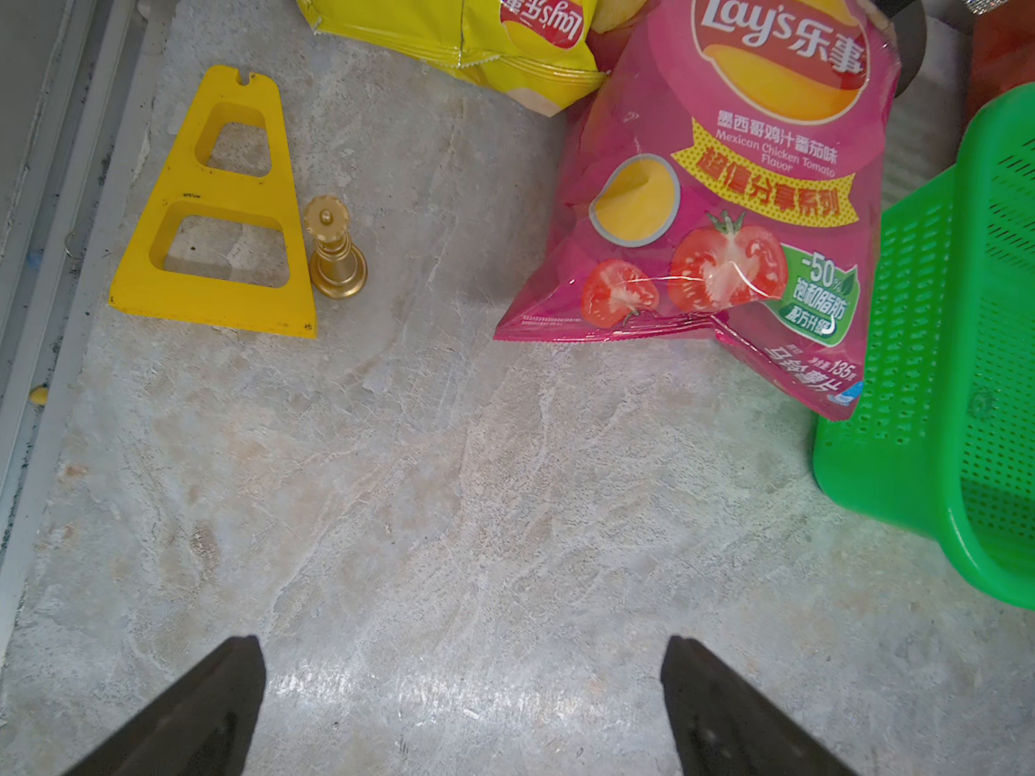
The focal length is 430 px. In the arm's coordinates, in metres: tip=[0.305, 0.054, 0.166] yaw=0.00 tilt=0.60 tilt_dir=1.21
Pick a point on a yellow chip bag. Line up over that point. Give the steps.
Yellow chip bag: pixel (513, 46)
Going straight down, the gripper lands at: (401, 523)
Error right in the picture ≈ 0.047 m
Error up in the picture ≈ 0.228 m
Picture right, in the arm's axes = (cos(yaw), sin(yaw)) = (cos(0.00), sin(0.00)) = (1.000, 0.000)
Picture up, in the arm's axes = (-sin(yaw), cos(yaw)) = (0.000, 1.000)
Move = error right * picture right + error up * picture up = 0.047 * (1.000, 0.000) + 0.228 * (0.000, 1.000) = (0.047, 0.228) m
Target = tip + move = (0.305, 0.054) + (0.047, 0.228) = (0.352, 0.282) m
Length of the move = sqrt(0.047^2 + 0.228^2) = 0.233 m
Lined up already (within 0.02 m)? 0.233 >= 0.02, so no
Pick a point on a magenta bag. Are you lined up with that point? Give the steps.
Magenta bag: pixel (720, 192)
Going straight down, the gripper lands at: (401, 523)
Error right in the picture ≈ 0.134 m
Error up in the picture ≈ 0.149 m
Picture right, in the arm's axes = (cos(yaw), sin(yaw)) = (cos(0.00), sin(0.00)) = (1.000, 0.000)
Picture up, in the arm's axes = (-sin(yaw), cos(yaw)) = (0.000, 1.000)
Move = error right * picture right + error up * picture up = 0.134 * (1.000, 0.000) + 0.149 * (0.000, 1.000) = (0.134, 0.149) m
Target = tip + move = (0.305, 0.054) + (0.134, 0.149) = (0.439, 0.203) m
Length of the move = sqrt(0.134^2 + 0.149^2) = 0.200 m
Lined up (within 0.02 m)? 0.200 >= 0.02, so no
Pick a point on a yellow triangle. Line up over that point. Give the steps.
Yellow triangle: pixel (194, 189)
Going straight down, the gripper lands at: (401, 523)
Error right in the picture ≈ -0.108 m
Error up in the picture ≈ 0.164 m
Picture right, in the arm's axes = (cos(yaw), sin(yaw)) = (cos(0.00), sin(0.00)) = (1.000, 0.000)
Picture up, in the arm's axes = (-sin(yaw), cos(yaw)) = (0.000, 1.000)
Move = error right * picture right + error up * picture up = -0.108 * (1.000, 0.000) + 0.164 * (0.000, 1.000) = (-0.108, 0.164) m
Target = tip + move = (0.305, 0.054) + (-0.108, 0.164) = (0.197, 0.218) m
Length of the move = sqrt((-0.108)^2 + 0.164^2) = 0.196 m
Lined up already (within 0.02 m)? 0.196 >= 0.02, so no
